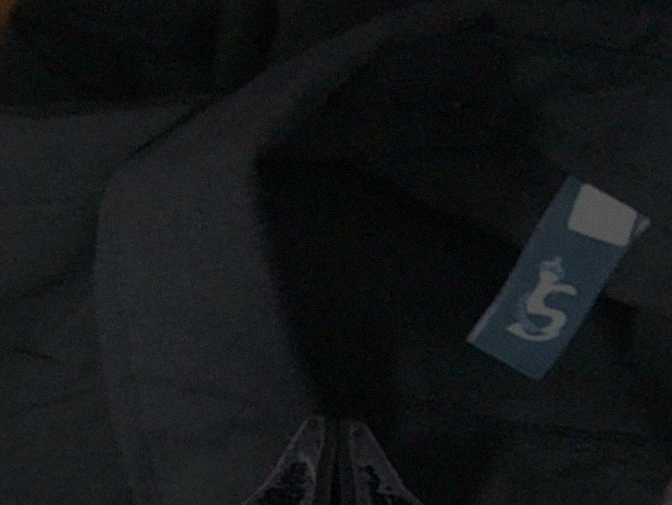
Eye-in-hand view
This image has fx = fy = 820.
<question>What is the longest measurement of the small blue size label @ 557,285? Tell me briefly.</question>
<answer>Probably 3.7 centimeters.</answer>
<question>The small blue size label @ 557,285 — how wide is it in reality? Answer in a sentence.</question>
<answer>It measures about 1.6 centimeters.</answer>
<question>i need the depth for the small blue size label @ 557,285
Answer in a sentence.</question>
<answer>I'd estimate 15.4 centimeters.</answer>
